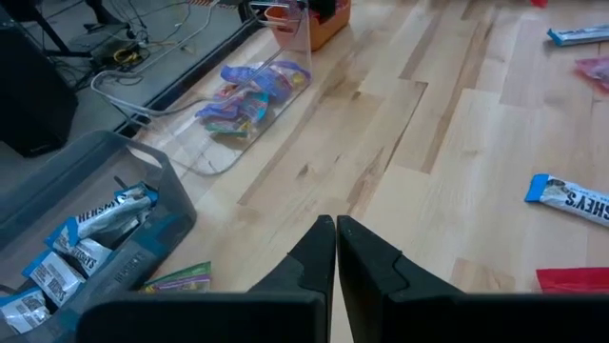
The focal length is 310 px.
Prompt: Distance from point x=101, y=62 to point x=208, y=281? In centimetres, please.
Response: approximately 320.1 cm

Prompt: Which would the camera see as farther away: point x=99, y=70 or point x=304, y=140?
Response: point x=99, y=70

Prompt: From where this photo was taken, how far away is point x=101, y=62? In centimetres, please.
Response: approximately 272.0 cm

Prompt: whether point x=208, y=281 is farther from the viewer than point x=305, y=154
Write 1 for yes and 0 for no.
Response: 0

